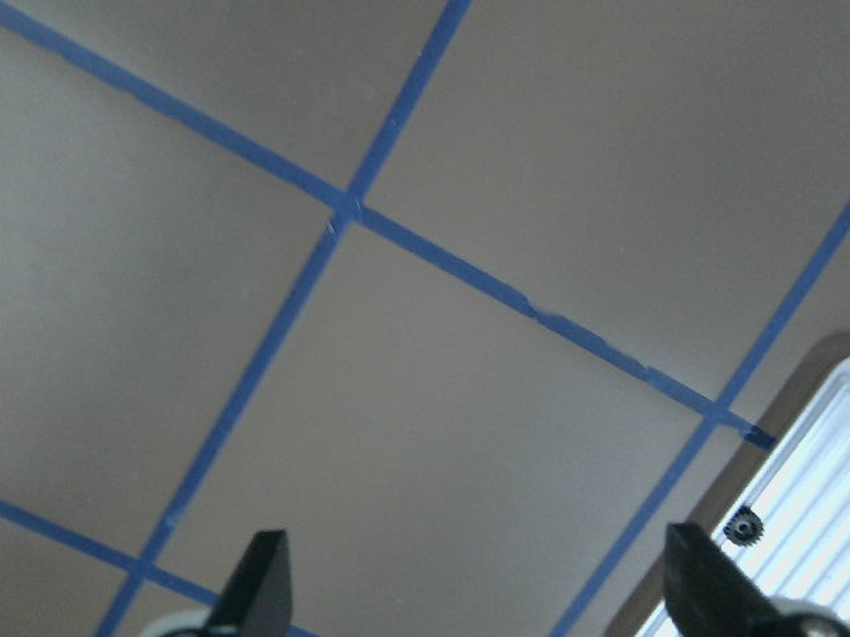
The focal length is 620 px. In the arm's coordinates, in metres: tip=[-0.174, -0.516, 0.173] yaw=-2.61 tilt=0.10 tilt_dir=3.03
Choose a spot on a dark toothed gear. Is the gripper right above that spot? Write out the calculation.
Dark toothed gear: pixel (745, 530)
Going straight down, the gripper lands at: (423, 368)
Error right in the picture ≈ 0.188 m
Error up in the picture ≈ -0.105 m
Picture right, in the arm's axes = (cos(yaw), sin(yaw)) = (cos(-2.61), sin(-2.61)) = (-0.862, -0.507)
Picture up, in the arm's axes = (-sin(yaw), cos(yaw)) = (0.507, -0.862)
Move = error right × picture right + error up × picture up = 0.188 × (-0.862, -0.507) + (-0.105) × (0.507, -0.862) = (-0.215, -0.005) m
New position = tip + move = (-0.174, -0.516) + (-0.215, -0.005) = (-0.389, -0.521) m
Length of the move = √((-0.215)² + (-0.005)²) = 0.215 m
Lined up (within 0.02 m)? 0.215 ≥ 0.02, so no
